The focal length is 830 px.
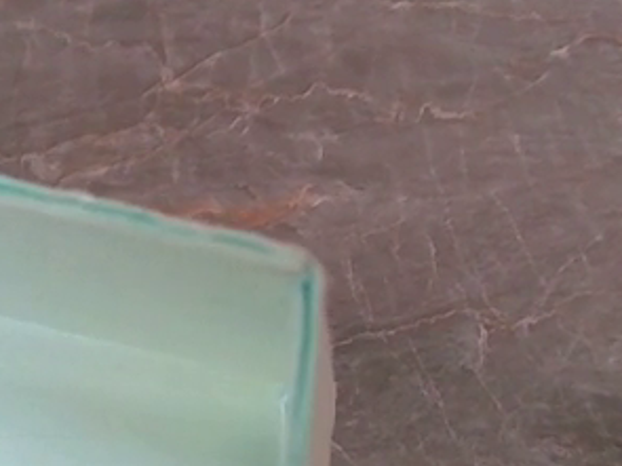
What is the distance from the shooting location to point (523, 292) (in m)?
0.231

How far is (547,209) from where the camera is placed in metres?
0.241

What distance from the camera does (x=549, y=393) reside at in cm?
21.9

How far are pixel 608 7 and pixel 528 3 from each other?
2.5 centimetres

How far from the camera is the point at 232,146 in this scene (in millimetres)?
253

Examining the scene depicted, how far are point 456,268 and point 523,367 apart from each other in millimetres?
33

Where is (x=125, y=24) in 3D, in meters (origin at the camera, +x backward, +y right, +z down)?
(-0.273, -0.061, -0.068)

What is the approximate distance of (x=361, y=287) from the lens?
233mm

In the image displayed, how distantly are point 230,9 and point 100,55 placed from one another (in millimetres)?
45

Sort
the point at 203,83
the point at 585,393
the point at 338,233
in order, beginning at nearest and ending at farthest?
1. the point at 585,393
2. the point at 338,233
3. the point at 203,83

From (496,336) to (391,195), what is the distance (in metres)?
0.051

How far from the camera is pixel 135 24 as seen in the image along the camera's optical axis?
0.273 meters

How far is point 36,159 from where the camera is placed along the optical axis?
25.3 centimetres

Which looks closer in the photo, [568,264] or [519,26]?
[568,264]

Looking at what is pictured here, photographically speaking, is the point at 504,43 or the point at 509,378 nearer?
the point at 509,378

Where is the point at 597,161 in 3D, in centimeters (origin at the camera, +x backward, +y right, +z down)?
(-24.7, 8.5, -2.1)

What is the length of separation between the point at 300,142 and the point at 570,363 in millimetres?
101

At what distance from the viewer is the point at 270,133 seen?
0.254 m

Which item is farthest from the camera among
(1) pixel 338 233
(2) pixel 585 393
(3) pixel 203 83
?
(3) pixel 203 83

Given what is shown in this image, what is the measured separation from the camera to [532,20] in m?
0.269

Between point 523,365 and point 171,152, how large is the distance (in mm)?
120

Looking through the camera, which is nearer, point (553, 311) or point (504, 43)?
point (553, 311)

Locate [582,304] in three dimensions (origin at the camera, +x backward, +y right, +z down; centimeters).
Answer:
(-22.9, 7.5, 2.0)
